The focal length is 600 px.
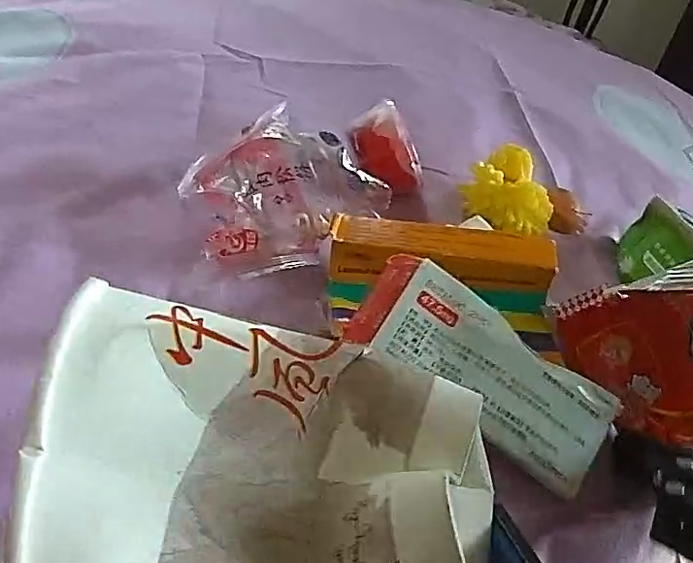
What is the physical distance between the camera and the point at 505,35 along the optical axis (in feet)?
1.861

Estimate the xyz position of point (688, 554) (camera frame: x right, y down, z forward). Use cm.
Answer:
(11.0, 8.0, 15.0)

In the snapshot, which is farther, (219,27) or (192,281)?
(219,27)

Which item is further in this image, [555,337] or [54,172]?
[54,172]

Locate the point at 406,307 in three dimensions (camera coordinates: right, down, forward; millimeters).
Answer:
(22, 9, 219)

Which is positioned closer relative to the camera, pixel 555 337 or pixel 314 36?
pixel 555 337

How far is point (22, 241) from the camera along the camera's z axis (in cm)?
25.1

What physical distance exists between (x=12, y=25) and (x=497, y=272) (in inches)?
16.43

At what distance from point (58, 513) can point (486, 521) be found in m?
0.074

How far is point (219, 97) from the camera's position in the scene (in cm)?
36.4

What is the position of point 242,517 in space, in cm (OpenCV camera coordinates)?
(-1.7, 3.9, 9.3)

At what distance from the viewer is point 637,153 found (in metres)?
0.460

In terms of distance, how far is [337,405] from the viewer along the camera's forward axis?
10.7 cm

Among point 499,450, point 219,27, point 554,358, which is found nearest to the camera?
point 499,450

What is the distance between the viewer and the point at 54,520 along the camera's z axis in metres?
0.078

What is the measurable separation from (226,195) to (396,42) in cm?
29.0

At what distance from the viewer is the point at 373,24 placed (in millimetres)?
497

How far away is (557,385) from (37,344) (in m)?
0.206

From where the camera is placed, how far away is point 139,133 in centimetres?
32.3

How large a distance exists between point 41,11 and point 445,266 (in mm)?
409

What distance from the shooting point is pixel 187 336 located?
0.104 m

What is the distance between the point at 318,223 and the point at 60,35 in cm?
29.3

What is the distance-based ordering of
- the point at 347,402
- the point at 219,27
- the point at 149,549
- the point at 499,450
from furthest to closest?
the point at 219,27
the point at 499,450
the point at 347,402
the point at 149,549
